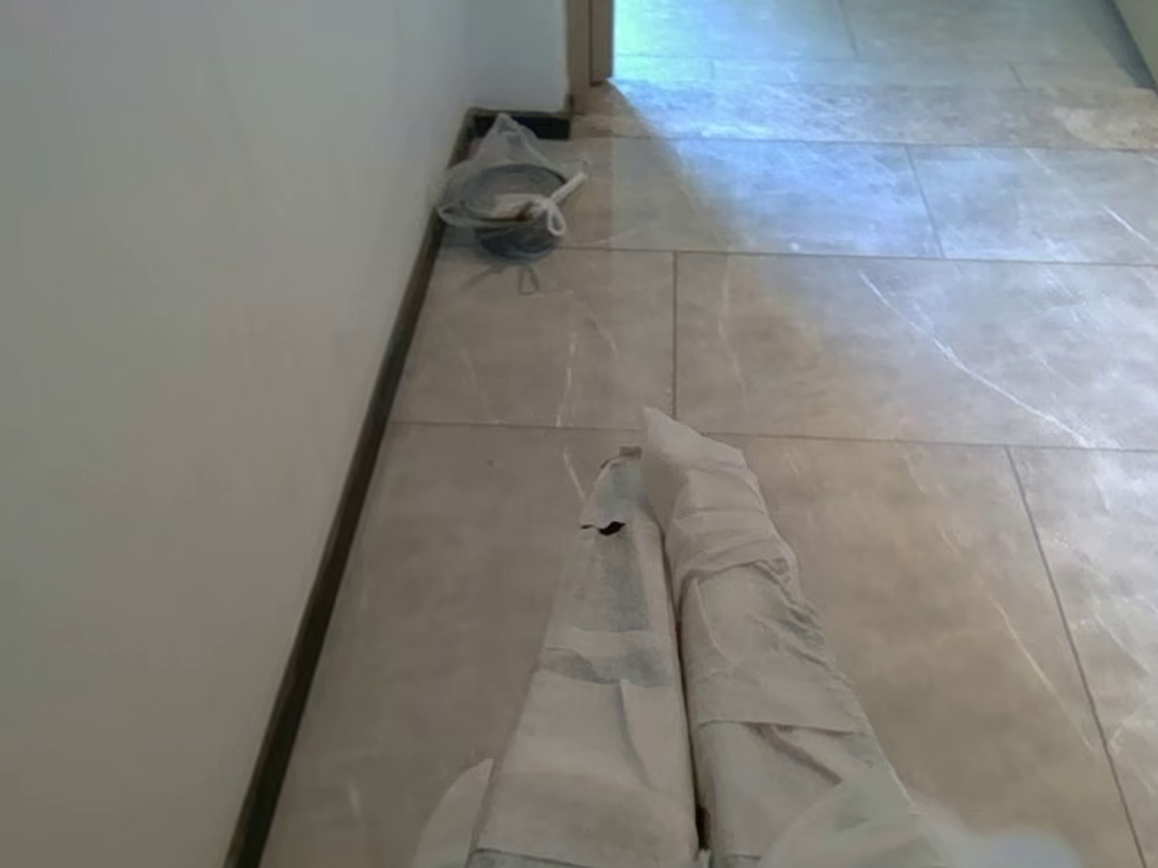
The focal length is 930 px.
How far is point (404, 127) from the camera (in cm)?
123.0
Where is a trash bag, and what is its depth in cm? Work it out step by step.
Location: (506, 191)
Edges: (478, 242), (541, 152)
Size in pixels = √((541 − 478)² + (242 − 152)²) = 110 px
Physical size ≈ 16.4 cm
Depth = focal length × physical size ÷ size in pixels = 930 × 16.4 ÷ 110 = 138.7 cm
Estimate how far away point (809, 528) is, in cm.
104.3
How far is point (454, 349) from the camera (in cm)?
126.7
